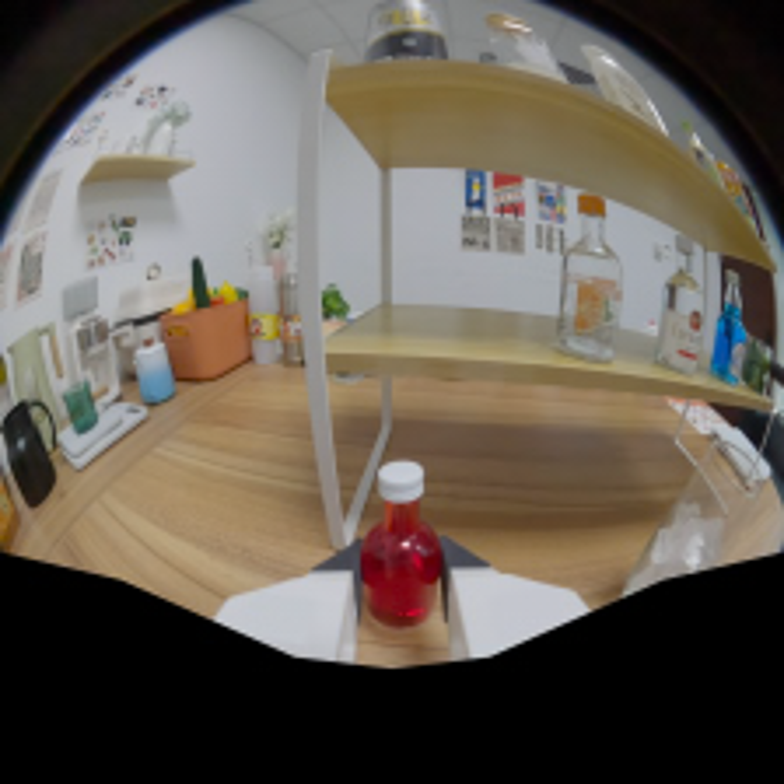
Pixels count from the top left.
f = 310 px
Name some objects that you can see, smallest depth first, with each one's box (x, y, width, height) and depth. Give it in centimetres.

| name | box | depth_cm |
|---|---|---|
| clear glass bottle | [556, 192, 67, 172] | 12.3 |
| wooden wall shelf | [326, 304, 448, 106] | 17.0 |
| orange storage basket | [161, 301, 91, 81] | 51.5 |
| clear glass bottle | [280, 273, 24, 95] | 55.8 |

